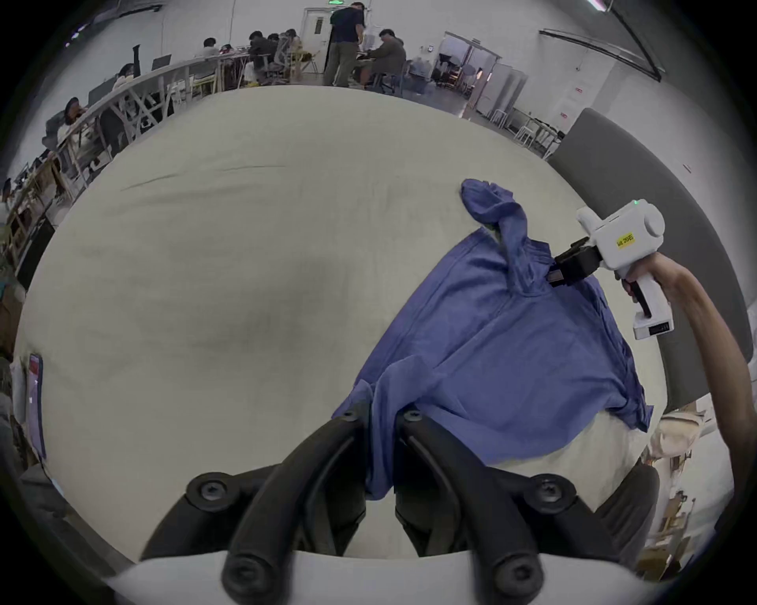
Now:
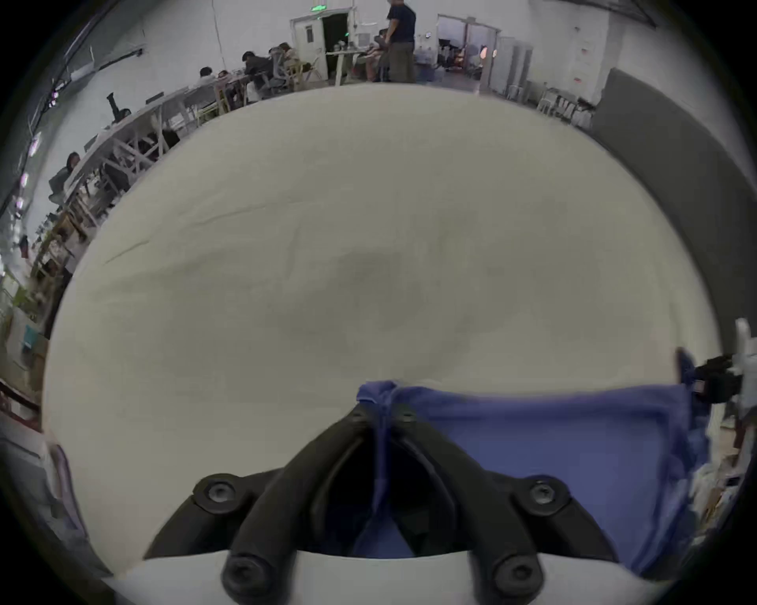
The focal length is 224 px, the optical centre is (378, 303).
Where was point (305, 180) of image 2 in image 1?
[308, 154]
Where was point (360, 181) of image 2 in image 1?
[344, 160]
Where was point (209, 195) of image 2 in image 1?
[232, 151]
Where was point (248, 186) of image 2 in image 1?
[266, 150]
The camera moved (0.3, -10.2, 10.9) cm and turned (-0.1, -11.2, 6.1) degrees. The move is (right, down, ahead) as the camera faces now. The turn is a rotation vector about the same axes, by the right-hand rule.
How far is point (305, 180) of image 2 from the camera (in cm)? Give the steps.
Same point in image 1: (308, 154)
Lens distortion: too large to triangulate
Depth by eye ≈ 22.5 cm
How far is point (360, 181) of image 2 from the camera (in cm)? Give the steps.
Same point in image 1: (344, 160)
Lens distortion: too large to triangulate
Depth by eye ≈ 22.2 cm
